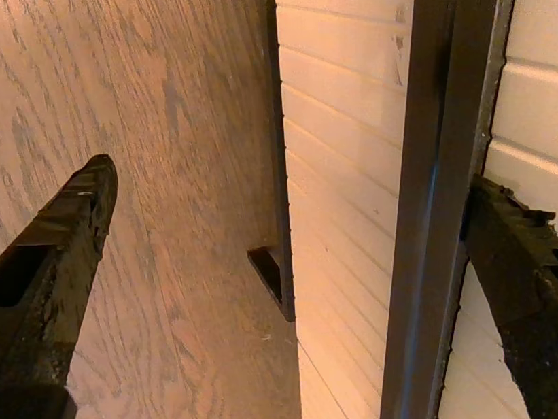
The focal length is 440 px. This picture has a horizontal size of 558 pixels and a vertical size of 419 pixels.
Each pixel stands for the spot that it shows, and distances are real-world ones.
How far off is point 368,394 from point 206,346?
28.1 centimetres

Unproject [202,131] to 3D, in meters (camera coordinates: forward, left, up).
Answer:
(0.382, 0.068, 0.069)

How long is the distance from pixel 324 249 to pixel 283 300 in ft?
0.427

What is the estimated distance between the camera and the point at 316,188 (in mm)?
248

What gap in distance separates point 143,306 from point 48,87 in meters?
0.231

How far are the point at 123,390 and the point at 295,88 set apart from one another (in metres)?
0.406

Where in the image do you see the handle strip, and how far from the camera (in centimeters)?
(432,195), 13.2 centimeters

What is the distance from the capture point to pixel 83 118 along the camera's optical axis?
334 millimetres

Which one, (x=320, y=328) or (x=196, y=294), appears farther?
(x=196, y=294)

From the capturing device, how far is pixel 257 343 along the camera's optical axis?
0.529 metres

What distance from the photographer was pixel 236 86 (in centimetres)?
37.6

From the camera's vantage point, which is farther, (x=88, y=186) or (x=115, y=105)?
(x=115, y=105)

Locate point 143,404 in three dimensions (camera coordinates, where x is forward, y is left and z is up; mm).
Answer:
(500, 159, -228)

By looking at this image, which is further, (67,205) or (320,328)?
(320,328)

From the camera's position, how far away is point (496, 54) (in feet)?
0.355

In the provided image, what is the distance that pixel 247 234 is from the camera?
17.80 inches

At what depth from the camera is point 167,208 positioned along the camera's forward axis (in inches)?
15.78

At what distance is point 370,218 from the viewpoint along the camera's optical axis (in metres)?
0.201
